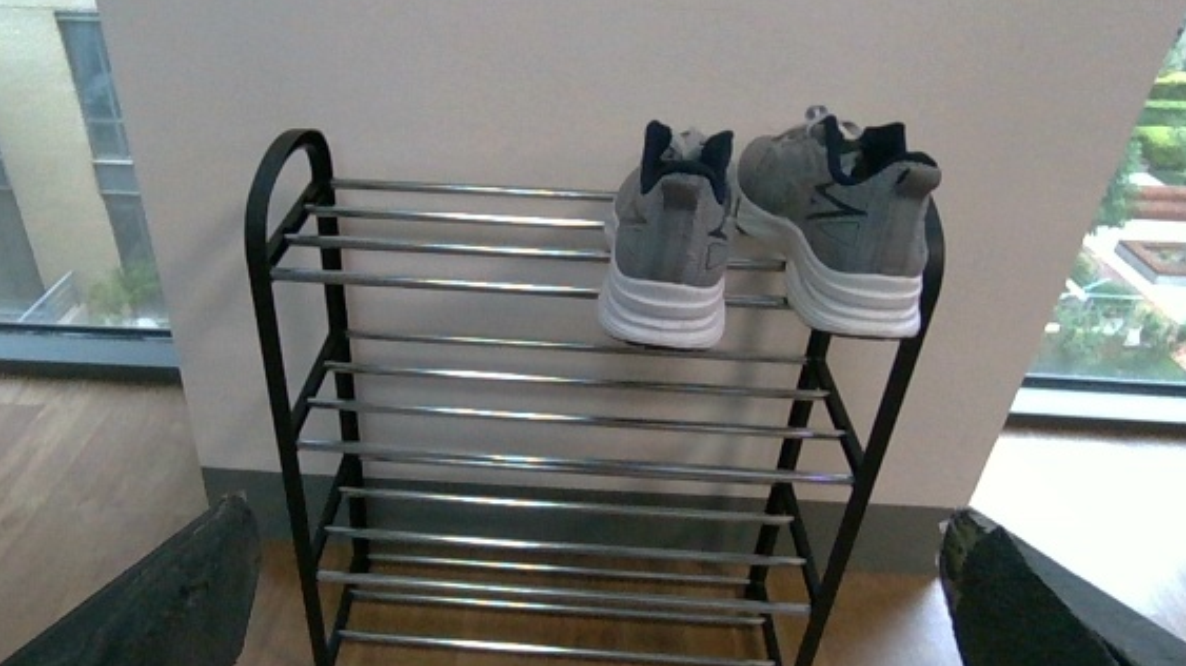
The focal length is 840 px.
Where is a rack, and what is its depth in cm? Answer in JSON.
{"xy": [502, 580], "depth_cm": 96.4}
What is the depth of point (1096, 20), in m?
0.629
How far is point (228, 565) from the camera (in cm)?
9.1
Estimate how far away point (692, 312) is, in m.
0.542
